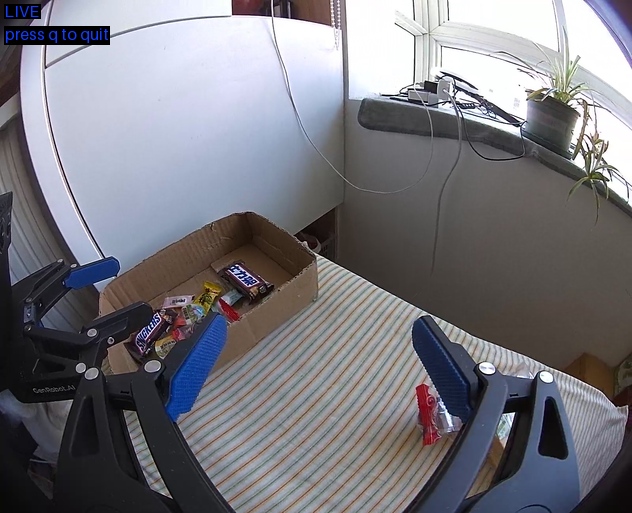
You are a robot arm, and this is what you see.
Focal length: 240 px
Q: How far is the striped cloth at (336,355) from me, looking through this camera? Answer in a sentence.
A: The distance between the lens and the striped cloth at (336,355) is 24.0 centimetres.
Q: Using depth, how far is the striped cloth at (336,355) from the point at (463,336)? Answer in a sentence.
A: The Euclidean distance from the striped cloth at (336,355) to the point at (463,336) measures 15.5 centimetres.
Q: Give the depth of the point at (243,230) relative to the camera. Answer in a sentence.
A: The image puts the point at (243,230) at a depth of 36.9 centimetres.
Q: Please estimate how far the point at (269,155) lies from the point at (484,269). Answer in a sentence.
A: Between the point at (269,155) and the point at (484,269), the distance is 56.6 centimetres.
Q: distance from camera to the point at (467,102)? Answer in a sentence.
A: Measured from the camera, the point at (467,102) is 65.0 centimetres away.
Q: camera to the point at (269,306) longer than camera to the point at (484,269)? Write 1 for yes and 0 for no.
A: 0
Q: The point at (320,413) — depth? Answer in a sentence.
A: The camera sees the point at (320,413) at a depth of 19.2 centimetres.
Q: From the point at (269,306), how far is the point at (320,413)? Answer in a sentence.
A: The distance from the point at (269,306) to the point at (320,413) is 11.8 centimetres.
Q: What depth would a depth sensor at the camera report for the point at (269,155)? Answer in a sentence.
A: From the lens, the point at (269,155) is about 46.2 centimetres away.
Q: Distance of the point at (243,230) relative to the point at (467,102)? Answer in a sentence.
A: The vector from the point at (467,102) to the point at (243,230) has a length of 89.4 centimetres.
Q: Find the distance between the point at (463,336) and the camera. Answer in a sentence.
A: In this image, the depth of the point at (463,336) is roughly 24.0 centimetres.
